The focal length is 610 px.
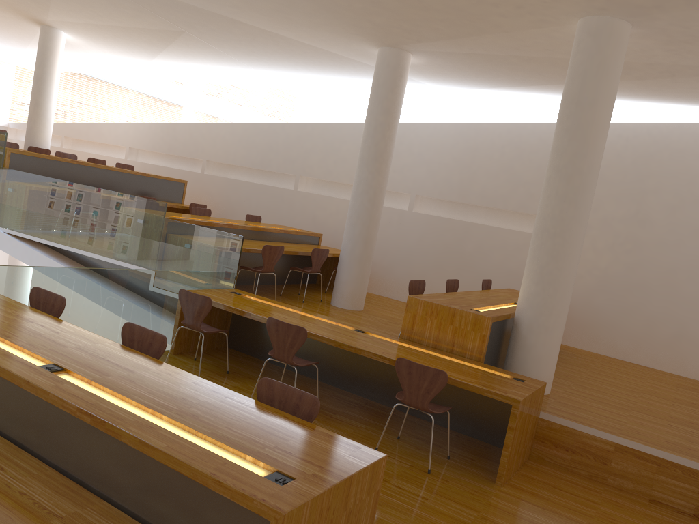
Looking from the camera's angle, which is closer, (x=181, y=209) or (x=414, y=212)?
(x=414, y=212)

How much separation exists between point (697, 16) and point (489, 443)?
11.8 ft

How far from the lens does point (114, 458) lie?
2441mm

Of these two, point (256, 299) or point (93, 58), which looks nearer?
point (256, 299)

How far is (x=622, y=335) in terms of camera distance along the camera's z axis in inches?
304

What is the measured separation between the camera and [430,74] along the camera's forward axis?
8.28 metres

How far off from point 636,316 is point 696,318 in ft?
2.16

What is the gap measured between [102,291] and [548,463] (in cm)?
380

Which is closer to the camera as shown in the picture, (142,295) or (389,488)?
(389,488)

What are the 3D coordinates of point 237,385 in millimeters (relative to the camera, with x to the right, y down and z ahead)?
(-937, 1035, 5085)

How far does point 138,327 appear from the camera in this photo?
368 centimetres

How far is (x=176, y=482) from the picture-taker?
226cm

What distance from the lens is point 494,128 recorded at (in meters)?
8.62

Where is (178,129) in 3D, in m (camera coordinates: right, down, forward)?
(-3.33, -2.57, 11.79)

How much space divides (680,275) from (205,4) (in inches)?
267

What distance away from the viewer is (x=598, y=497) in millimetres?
4169

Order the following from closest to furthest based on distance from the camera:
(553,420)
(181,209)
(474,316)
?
(553,420) → (474,316) → (181,209)

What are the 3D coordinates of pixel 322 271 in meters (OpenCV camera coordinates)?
(-0.42, 0.15, 9.43)

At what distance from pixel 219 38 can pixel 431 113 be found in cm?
336

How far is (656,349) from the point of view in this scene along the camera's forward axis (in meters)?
7.53

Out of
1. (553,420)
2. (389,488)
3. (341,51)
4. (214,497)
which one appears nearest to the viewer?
(214,497)

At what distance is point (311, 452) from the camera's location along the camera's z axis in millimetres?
2529

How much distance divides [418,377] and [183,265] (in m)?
3.40
